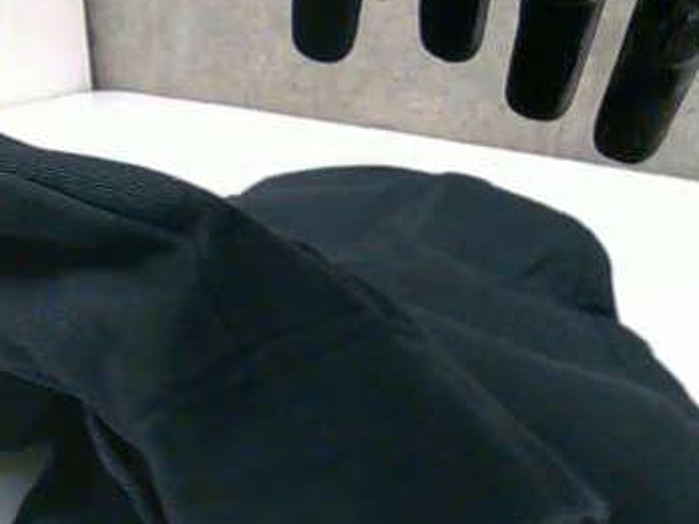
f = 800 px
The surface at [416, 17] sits 76.8 cm from the camera.
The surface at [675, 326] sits 42.2 cm from the camera.
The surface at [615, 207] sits 61.3 cm from the camera.
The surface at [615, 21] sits 68.0 cm from the camera.
